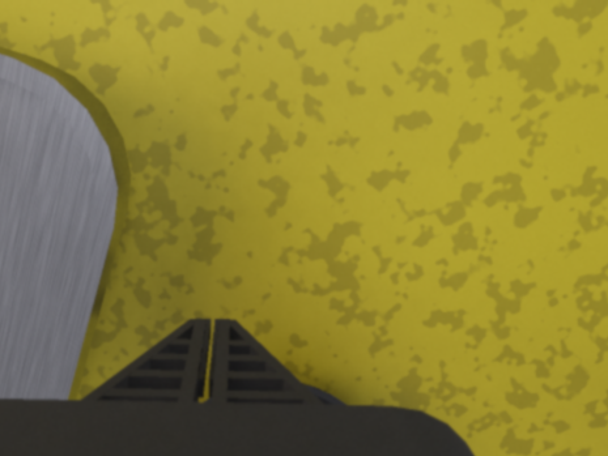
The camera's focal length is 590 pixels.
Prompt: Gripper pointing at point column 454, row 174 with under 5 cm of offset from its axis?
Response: No.

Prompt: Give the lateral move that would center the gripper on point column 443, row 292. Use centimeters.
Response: For point column 443, row 292: 9.5 cm to the right.

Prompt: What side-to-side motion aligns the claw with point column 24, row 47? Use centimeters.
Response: From here, 7.7 cm to the left.

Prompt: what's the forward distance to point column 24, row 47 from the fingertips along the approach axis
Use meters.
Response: Point column 24, row 47: 0.089 m.

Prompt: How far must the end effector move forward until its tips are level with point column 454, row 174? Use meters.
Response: Roughly 0.089 m.

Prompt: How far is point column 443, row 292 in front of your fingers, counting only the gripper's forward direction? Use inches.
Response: About 3.5 in.

